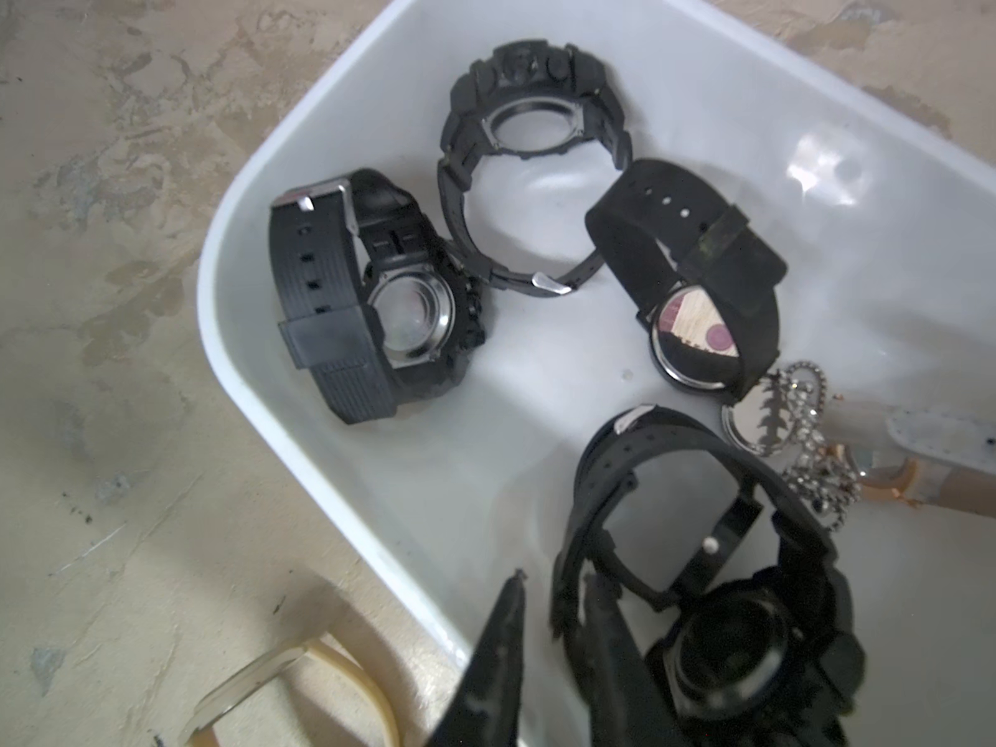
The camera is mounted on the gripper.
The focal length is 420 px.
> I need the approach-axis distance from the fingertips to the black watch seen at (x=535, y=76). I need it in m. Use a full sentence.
Depth-wise, along the approach, the black watch seen at (x=535, y=76) lies in front of the fingers by 0.109 m.
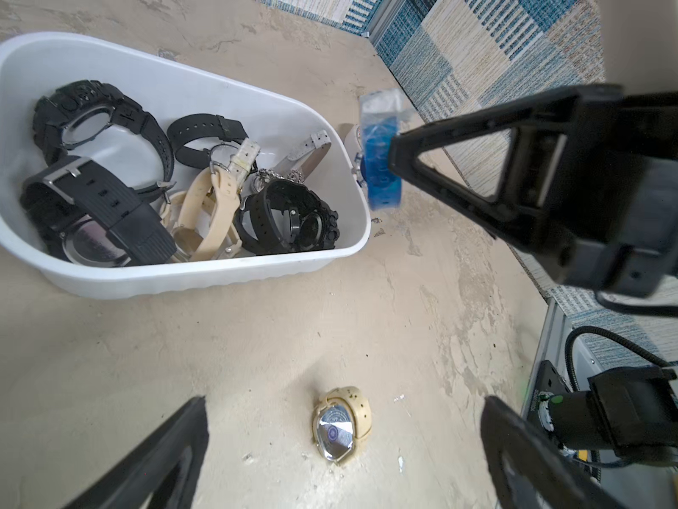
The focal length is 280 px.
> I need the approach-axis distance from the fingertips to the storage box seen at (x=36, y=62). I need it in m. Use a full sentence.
Depth-wise, along the approach, the storage box seen at (x=36, y=62) lies in front of the fingers by 0.132 m.
